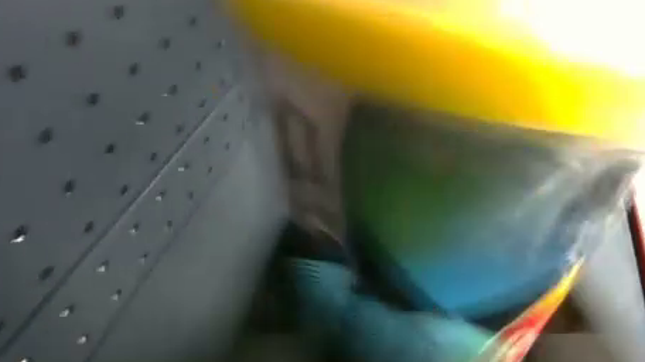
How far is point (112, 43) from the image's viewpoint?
21.3cm

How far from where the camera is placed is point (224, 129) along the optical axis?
33.8 centimetres

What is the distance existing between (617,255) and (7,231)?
1.089 ft

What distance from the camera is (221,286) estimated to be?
0.878 ft

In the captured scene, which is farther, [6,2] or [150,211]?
[150,211]

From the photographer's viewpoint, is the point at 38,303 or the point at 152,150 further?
the point at 152,150

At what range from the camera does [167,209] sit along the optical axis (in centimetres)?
28.2

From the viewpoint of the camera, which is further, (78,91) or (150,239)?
(150,239)

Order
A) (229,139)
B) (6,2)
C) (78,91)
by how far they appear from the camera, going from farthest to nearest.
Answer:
1. (229,139)
2. (78,91)
3. (6,2)

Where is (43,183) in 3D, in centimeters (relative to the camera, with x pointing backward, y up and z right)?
(-18.9, -0.1, -10.7)

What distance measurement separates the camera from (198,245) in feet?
0.952

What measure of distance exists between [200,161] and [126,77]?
94 mm

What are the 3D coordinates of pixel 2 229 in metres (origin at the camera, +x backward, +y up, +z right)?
(-0.175, -0.018, -0.113)

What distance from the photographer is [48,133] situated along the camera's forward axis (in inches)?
7.42

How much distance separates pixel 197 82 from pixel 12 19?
0.423 feet

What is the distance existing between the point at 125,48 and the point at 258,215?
13.0 centimetres

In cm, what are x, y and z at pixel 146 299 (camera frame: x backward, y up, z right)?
(-25.9, -6.5, -9.5)

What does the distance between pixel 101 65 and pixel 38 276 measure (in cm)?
9.0

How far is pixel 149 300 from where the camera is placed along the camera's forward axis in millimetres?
259

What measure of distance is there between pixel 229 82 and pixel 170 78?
0.075m

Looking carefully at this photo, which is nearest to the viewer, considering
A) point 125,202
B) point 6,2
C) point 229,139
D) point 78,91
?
point 6,2

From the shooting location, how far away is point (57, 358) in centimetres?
21.1

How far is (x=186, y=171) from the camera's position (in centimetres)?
29.7
